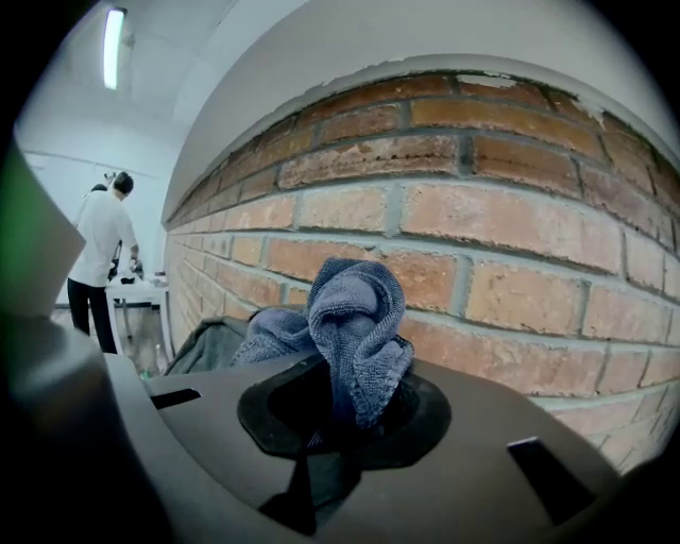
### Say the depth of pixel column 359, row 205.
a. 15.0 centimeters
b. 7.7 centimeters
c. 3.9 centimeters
a

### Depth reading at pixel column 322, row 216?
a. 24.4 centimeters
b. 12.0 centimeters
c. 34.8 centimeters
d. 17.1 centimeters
d

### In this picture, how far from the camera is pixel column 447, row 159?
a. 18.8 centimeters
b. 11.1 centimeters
b

